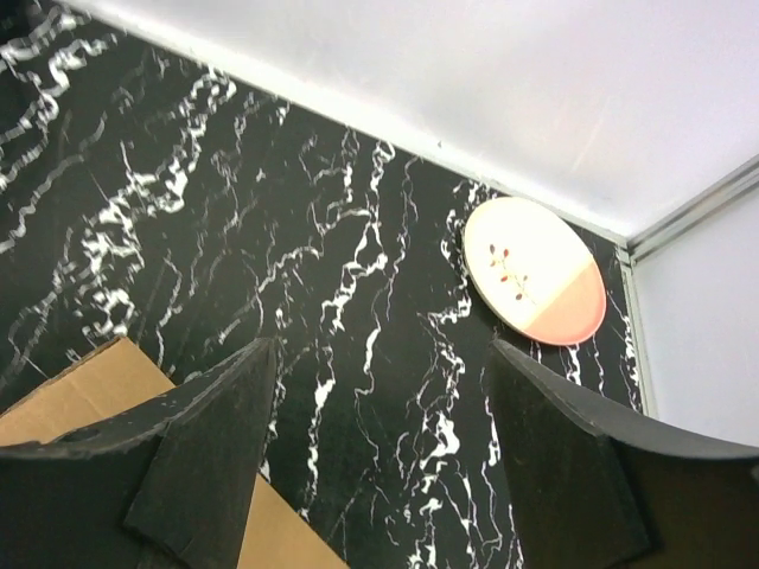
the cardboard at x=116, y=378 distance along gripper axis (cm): 1.5
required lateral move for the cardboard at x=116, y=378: left
